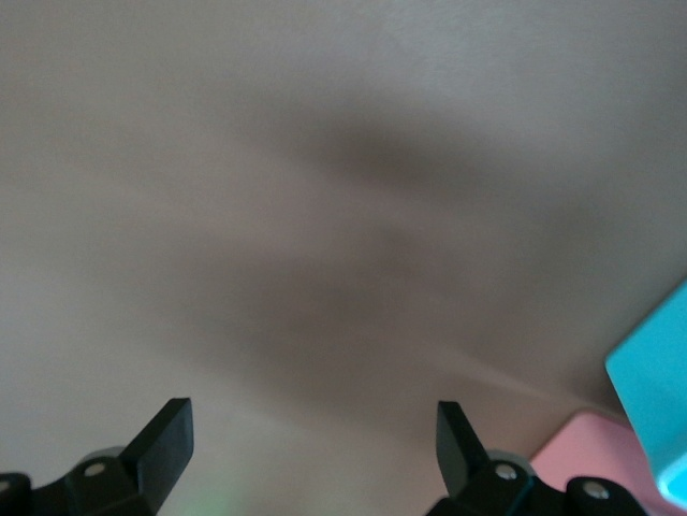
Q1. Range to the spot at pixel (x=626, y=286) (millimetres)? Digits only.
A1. 284

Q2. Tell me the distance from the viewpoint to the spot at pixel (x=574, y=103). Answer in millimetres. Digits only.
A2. 241

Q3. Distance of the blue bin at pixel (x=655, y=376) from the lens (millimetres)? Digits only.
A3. 257

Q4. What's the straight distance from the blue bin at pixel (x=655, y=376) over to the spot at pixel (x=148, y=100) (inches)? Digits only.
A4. 14.6

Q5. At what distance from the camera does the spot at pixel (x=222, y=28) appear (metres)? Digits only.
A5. 0.249

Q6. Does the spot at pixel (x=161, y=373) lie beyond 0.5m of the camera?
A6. no

